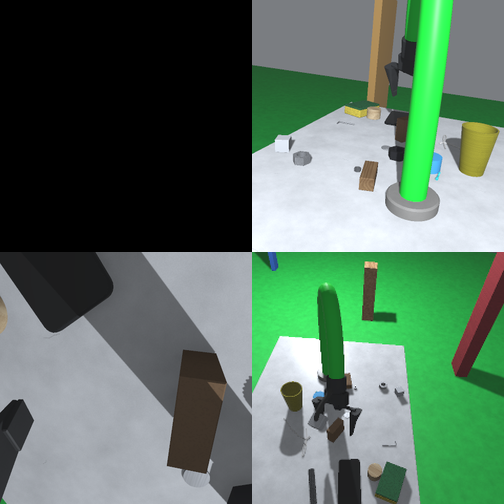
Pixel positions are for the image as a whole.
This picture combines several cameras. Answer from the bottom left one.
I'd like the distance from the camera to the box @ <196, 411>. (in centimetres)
13.2 centimetres
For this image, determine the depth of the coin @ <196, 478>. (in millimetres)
222 millimetres
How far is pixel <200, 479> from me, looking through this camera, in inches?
8.7 inches
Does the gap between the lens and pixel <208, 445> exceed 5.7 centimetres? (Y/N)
Y
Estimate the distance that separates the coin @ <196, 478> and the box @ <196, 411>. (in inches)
4.8 inches
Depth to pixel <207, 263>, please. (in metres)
0.158 metres
